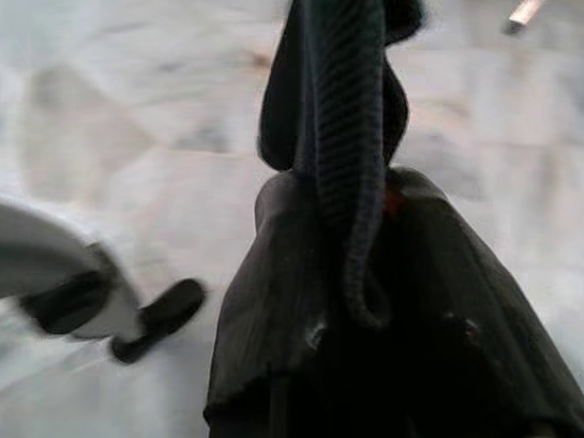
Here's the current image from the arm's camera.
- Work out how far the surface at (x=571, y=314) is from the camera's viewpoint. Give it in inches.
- about 31.8 in
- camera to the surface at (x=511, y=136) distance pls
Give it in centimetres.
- about 90.6 cm
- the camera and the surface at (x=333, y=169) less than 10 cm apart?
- yes
